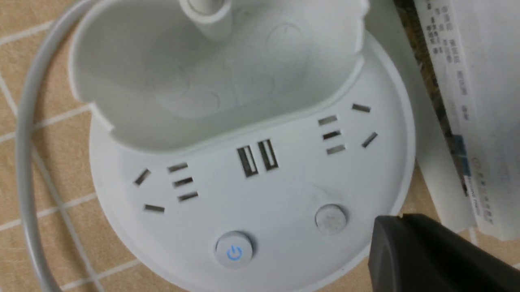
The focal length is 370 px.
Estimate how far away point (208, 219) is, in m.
0.155
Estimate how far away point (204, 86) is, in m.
0.148
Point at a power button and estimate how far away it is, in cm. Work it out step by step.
Position in the image: (233, 250)
Opposite edges: (234, 231), (234, 269)
Span in the image = 269 - 231 = 38 px
Physical span ≈ 1.7 cm
Distance from the camera = focal length · physical span / span in the image = 370 · 1.7 / 38 = 16.6 cm
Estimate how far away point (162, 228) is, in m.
0.154
